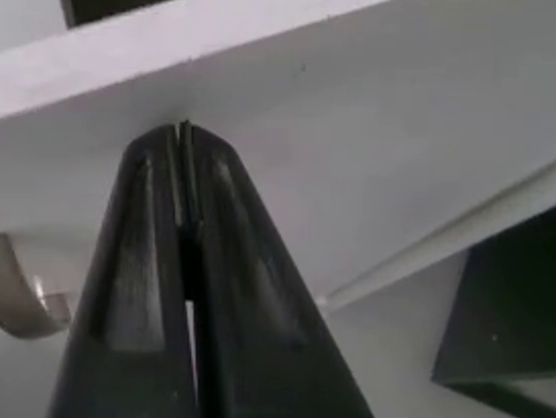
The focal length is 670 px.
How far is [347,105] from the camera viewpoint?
219mm

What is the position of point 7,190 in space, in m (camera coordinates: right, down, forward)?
(-0.083, -0.006, 0.194)

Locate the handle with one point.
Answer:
(17, 286)

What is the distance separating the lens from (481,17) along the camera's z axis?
0.629 feet

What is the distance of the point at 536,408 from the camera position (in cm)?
95.0

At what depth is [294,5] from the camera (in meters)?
0.163

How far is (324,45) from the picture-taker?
0.176 m

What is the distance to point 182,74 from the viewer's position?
6.41 inches

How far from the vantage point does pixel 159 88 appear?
16.7 centimetres

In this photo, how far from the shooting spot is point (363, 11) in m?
0.167
